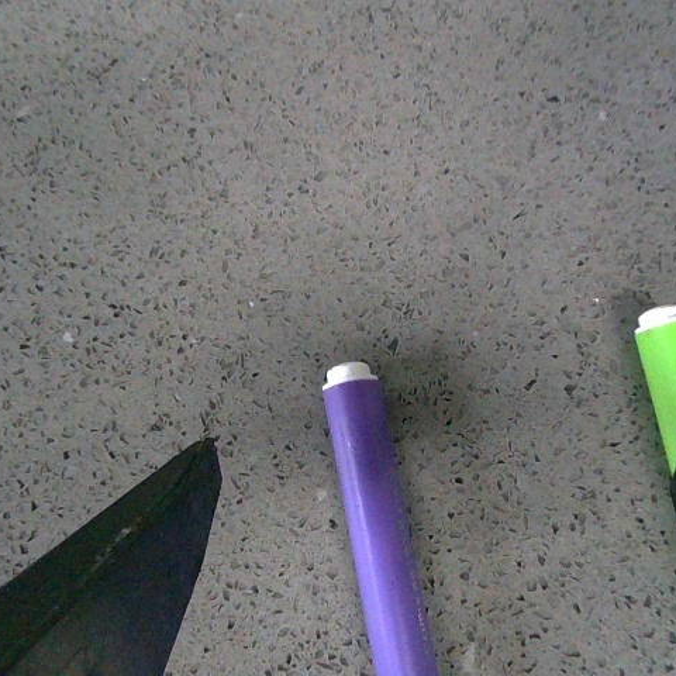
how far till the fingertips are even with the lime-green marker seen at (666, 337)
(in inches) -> Estimated 2.1 inches.
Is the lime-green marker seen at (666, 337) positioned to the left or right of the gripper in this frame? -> Right, I think.
